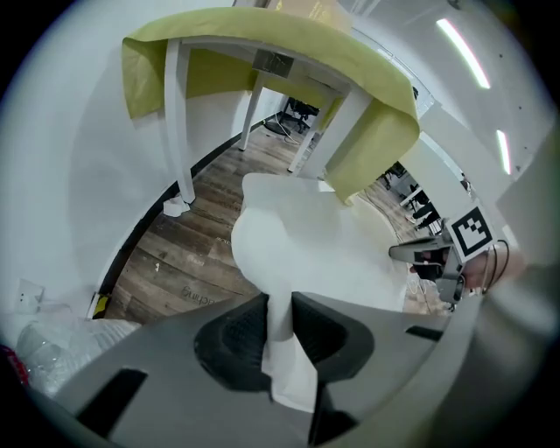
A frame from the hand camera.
- Find the real distance, not the image one, between the white-legged table at x=175, y=132 and point x=209, y=266. Report lengths in centimeters. Round it. Return JSON.
- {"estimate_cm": 57}
- How far is point x=399, y=186 to point x=222, y=238? Report lengths in centimeters. Round it. Return JSON.
- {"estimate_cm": 457}
- Depth check: which is nearer the camera, point x=209, y=266 or the white-legged table at x=175, y=132? Return JSON.
- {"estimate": "white-legged table at x=175, y=132"}
- Which is further into the scene, point x=295, y=220 or point x=399, y=186? Return JSON.
- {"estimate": "point x=399, y=186"}
- How far is point x=397, y=178 from where the picture was taken? Report lengths in centimeters. Round it. Return JSON.
- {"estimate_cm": 283}
- In this picture, how far from the camera is point x=220, y=212? Report lengths in centimeters. Round it. Return JSON.
- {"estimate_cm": 73}
